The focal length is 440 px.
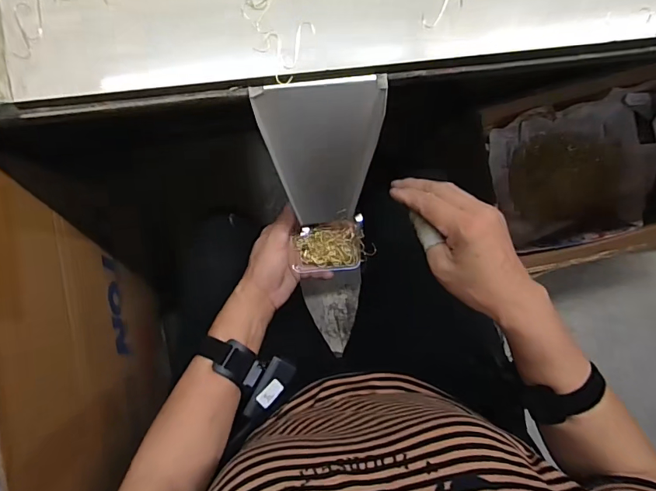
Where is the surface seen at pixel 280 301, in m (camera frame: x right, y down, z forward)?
(-0.054, 0.064, 0.502)

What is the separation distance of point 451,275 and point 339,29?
223mm

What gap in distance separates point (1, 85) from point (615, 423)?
567mm

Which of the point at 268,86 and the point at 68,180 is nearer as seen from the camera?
the point at 268,86

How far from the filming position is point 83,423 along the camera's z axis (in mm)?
494

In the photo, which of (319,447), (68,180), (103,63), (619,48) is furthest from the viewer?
(68,180)

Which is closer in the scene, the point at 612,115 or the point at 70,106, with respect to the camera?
the point at 70,106

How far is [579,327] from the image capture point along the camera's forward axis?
4.299 feet

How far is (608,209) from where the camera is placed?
3.153 feet

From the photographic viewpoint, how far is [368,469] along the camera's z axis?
0.952 feet

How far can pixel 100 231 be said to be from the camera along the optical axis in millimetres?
609

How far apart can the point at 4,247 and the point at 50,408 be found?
16.3cm

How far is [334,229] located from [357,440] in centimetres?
25.5

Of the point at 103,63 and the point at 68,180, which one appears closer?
the point at 103,63

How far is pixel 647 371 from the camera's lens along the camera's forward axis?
1.270 m

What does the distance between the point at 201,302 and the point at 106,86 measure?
0.309 metres

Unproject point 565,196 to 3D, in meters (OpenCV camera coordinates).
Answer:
(0.546, -0.112, 1.004)

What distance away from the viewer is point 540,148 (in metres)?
1.018

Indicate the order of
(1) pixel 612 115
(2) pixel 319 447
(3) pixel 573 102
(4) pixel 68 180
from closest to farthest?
(2) pixel 319 447
(4) pixel 68 180
(3) pixel 573 102
(1) pixel 612 115

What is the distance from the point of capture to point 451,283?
351 millimetres

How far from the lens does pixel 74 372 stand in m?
0.492

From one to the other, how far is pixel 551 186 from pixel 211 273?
826mm

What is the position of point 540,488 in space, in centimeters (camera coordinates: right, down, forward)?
(13.5, 15.4, 27.7)
